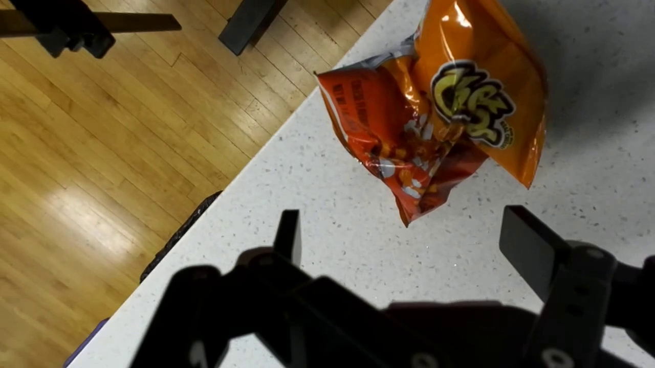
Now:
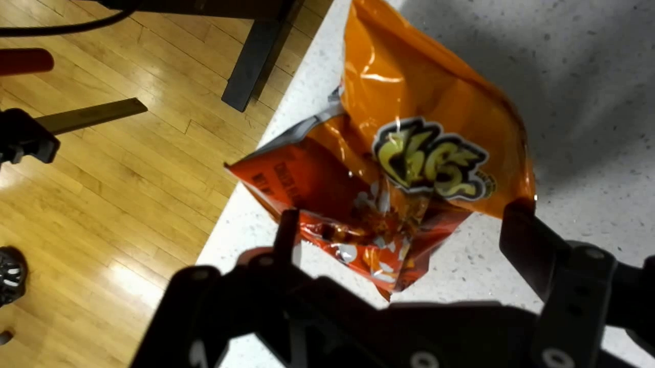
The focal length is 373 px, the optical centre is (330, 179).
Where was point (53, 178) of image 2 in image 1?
[19, 87]
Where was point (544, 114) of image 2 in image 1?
[568, 91]
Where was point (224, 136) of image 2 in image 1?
[213, 76]
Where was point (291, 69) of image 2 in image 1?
[296, 21]
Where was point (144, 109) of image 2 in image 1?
[177, 28]
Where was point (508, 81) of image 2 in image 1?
[548, 59]
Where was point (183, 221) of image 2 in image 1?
[156, 155]
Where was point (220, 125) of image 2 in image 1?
[211, 65]
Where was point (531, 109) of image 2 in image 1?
[560, 86]
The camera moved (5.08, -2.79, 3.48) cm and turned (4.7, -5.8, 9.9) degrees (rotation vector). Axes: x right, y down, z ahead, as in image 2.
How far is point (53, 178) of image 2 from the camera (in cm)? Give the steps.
Same point in image 1: (19, 87)
Lens distortion: small
Corrected for the turn = (19, 87) rotated by (-4.7, 5.8, -9.9) degrees = (73, 171)
Shift in x = 73 - 53 = 20 px
Pixels from centre = 73 - 330 = -257 px
Depth = (focal length * move right - pixels from centre * move ahead) / shift = (373 * 5.08 - (-257) * 3.48) / 20 = (1894.84 - (-894.36)) / 20 = 2789.2 / 20 = 139.5 cm
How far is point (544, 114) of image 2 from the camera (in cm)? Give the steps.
Same point in image 1: (568, 91)
Lens distortion: small
Corrected for the turn = (568, 91) rotated by (-4.7, 5.8, -9.9) degrees = (601, 73)
Shift in x = 601 - 544 = 57 px
Pixels from centre = 601 - 330 = 271 px
Depth = (focal length * move right - pixels from centre * move ahead) / shift = (373 * 5.08 - 271 * 3.48) / 57 = (1894.84 - 943.08) / 57 = 951.76 / 57 = 16.7 cm
